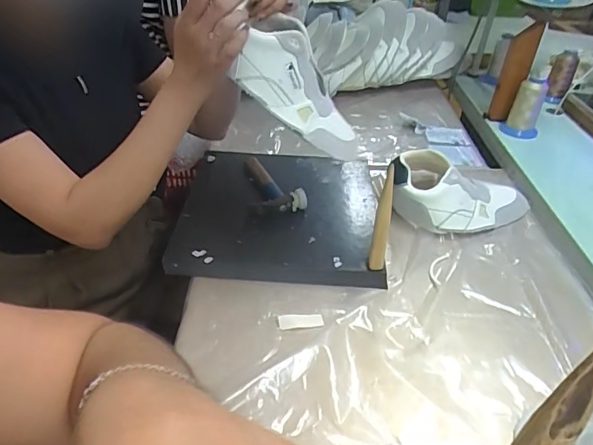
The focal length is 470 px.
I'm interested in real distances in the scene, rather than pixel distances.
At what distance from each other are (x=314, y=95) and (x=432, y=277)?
289 millimetres

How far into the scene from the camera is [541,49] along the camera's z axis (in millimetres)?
1179

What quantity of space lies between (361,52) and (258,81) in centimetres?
56.9

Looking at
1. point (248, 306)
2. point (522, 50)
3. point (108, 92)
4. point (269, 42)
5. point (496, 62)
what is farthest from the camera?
point (496, 62)

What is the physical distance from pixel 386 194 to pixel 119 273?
0.453m

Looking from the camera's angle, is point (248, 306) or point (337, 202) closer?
point (248, 306)

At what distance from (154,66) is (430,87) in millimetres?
707

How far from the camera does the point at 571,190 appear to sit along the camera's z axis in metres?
0.956

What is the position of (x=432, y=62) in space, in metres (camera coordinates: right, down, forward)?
(0.334, -0.392, 1.163)

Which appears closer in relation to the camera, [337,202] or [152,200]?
[337,202]

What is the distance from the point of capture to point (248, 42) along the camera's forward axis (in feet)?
1.678

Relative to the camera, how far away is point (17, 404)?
0.801 feet

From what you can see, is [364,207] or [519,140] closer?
[364,207]

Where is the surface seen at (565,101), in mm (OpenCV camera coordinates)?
(578, -260, 1024)

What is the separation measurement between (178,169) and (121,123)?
1.415ft

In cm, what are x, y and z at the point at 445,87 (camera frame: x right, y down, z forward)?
(38.1, -34.7, 121.6)

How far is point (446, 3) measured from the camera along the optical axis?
1.327 m

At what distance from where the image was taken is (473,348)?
1.798 ft

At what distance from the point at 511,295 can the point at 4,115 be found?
65.0 cm

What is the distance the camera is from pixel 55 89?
0.576 meters

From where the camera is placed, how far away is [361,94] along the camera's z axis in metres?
1.096

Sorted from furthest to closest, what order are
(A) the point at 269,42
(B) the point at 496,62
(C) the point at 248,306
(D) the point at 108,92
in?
(B) the point at 496,62 > (D) the point at 108,92 > (C) the point at 248,306 > (A) the point at 269,42

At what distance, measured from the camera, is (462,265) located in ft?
2.186
